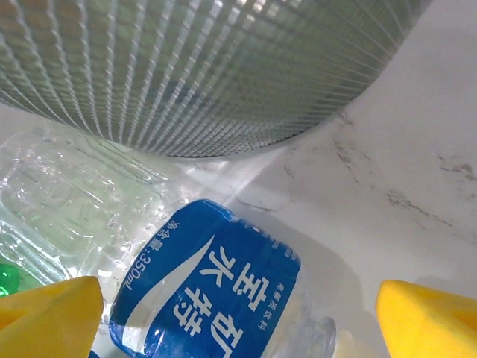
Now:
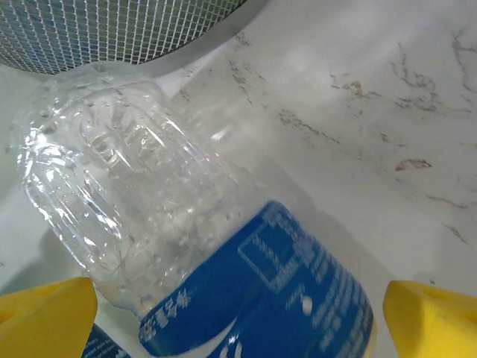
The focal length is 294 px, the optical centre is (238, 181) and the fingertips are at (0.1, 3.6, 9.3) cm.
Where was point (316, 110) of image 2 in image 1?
[426, 192]
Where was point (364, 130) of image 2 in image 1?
[476, 213]
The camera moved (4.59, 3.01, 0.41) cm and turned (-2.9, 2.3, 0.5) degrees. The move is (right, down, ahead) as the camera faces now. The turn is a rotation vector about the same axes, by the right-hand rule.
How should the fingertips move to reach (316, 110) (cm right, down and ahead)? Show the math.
Same point in image 1: (426, 192)
Lens distortion: small
Without the rotation = (426, 192) rotated by (2.9, -2.3, -0.5) degrees = (410, 175)
Parallax in x = 410 - 316 = 94 px
Pixels from centre = 410 - 238 = 172 px
Depth = (focal length * move right - pixels from centre * move ahead) / parallax = (294 * 4.59 - 172 * 0.41) / 94 = (1349.46 - 70.52) / 94 = 1278.94 / 94 = 13.6 cm
Right of the camera = (x - centre x) * depth / focal length = (316 - 238) * 13.6 / 294 = 3.6 cm
Down from the camera = (y - centre y) * depth / focal length = (110 - 181) * 13.6 / 294 = -3.3 cm
From the fingertips = (right, down, depth) - fingertips = (3.6, -3.3, 13.6) - (0.1, 3.6, 9.3) = (3.5, -6.9, 4.3) cm
If I closed now, would that point be between the fingertips? no
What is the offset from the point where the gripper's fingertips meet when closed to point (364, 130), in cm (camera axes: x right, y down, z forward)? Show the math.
Same point in image 1: (476, 213)
Lens distortion: small
Without the rotation = (476, 213) rotated by (2.9, -2.3, -0.5) degrees = (456, 195)
Parallax in x = 456 - 364 = 92 px
Pixels from centre = 456 - 238 = 218 px
Depth = (focal length * move right - pixels from centre * move ahead) / parallax = (294 * 4.59 - 218 * 0.41) / 92 = (1349.46 - 89.38) / 92 = 1260.08 / 92 = 13.7 cm
Right of the camera = (x - centre x) * depth / focal length = (364 - 238) * 13.7 / 294 = 5.9 cm
Down from the camera = (y - centre y) * depth / focal length = (130 - 181) * 13.7 / 294 = -2.4 cm
From the fingertips = (right, down, depth) - fingertips = (5.9, -2.4, 13.7) - (0.1, 3.6, 9.3) = (5.8, -6.0, 4.4) cm
If I closed now, would that point be between the fingertips? no
